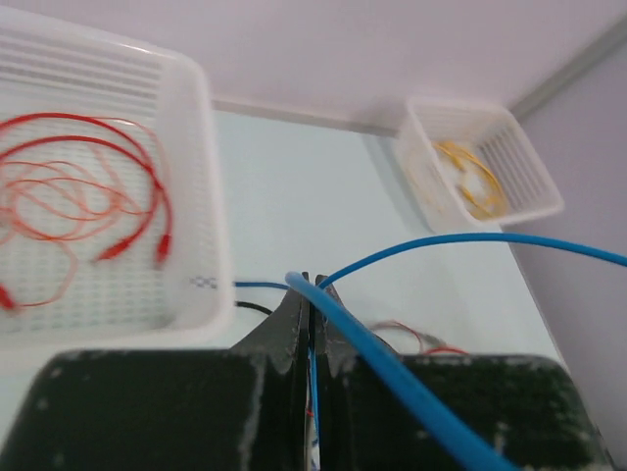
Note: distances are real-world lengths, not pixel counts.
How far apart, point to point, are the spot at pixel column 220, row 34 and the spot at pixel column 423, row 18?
About 29.6 cm, straight-line.

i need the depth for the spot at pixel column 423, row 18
Close to 56.1 cm.

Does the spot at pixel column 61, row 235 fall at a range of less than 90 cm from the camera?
Yes

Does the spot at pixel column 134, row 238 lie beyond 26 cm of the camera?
Yes

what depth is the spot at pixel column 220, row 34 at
That's 50.0 cm.

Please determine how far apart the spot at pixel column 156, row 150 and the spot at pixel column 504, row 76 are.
Straight line: 65.5 cm.

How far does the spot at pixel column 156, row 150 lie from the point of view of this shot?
Depth: 49.3 cm.

